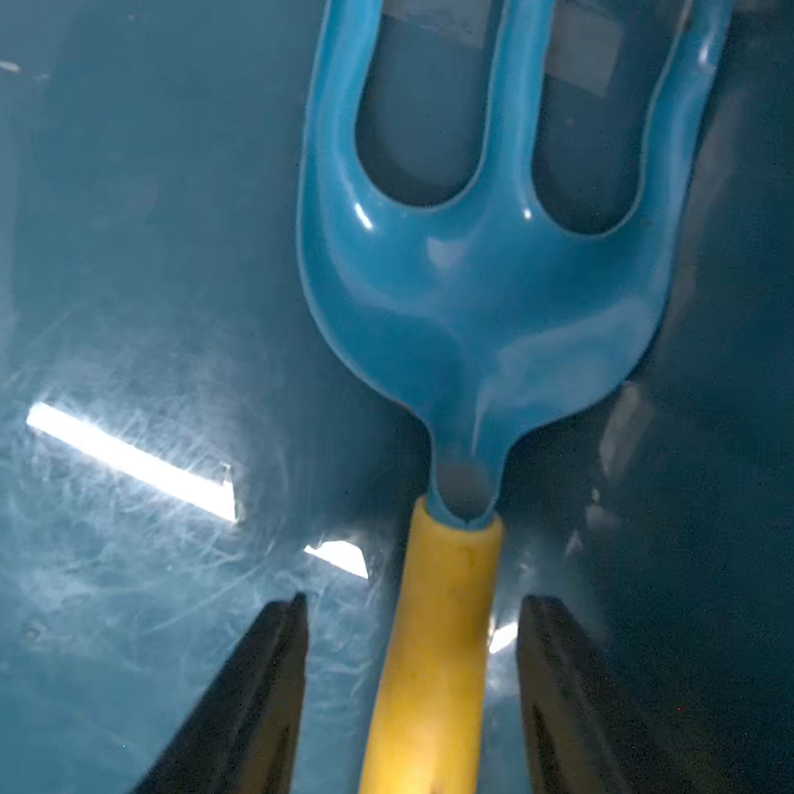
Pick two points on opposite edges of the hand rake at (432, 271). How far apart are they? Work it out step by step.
True size ~ 6.7 cm
Edge pixels: (296, 223), (647, 347)
Apparent size = sqrt((647 - 296)**2 + (347 - 223)**2) = 372 px
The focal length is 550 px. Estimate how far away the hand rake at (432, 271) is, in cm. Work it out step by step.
Depth = focal length * true size / apparent size = 550 * 6.7 / 372 = 9.9 cm
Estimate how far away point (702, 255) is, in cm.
10.1
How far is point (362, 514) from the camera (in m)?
0.110
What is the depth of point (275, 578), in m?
0.112
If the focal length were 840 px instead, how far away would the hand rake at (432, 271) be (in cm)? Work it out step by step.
Depth = focal length * true size / apparent size = 840 * 6.7 / 372 = 15.1 cm
